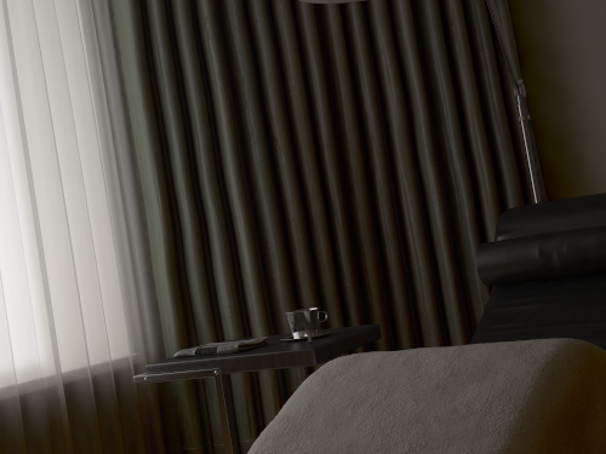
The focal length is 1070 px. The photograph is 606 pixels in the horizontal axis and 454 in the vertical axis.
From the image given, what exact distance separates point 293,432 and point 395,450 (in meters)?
0.27

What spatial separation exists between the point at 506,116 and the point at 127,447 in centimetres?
189

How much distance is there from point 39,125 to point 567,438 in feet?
7.17

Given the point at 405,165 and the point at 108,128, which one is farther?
the point at 405,165

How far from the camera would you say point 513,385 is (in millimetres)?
2112

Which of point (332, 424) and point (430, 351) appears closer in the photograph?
point (332, 424)

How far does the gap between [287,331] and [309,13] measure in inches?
47.1

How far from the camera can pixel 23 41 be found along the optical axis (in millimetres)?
3586

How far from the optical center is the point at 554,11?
14.3 feet

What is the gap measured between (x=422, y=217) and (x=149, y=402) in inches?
49.1

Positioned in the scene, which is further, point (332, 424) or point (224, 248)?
point (224, 248)

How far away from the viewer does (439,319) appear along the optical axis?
416 cm

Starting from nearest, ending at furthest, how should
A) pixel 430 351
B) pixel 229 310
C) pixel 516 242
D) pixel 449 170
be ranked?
pixel 430 351, pixel 516 242, pixel 229 310, pixel 449 170

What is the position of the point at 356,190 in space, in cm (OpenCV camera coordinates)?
(20, -14, 410)

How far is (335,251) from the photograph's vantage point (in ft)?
13.4

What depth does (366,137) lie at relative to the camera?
4155 mm

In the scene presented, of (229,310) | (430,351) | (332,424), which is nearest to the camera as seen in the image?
(332,424)

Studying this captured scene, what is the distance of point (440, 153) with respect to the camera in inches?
165

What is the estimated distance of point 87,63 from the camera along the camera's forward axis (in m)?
3.85

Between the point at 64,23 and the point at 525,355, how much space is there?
7.40 feet

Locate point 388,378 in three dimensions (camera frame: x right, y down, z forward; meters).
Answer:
(0.18, 0.32, 2.31)

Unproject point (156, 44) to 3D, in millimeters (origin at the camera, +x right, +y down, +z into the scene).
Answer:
(-540, -679, 3917)

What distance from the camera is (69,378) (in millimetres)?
3576
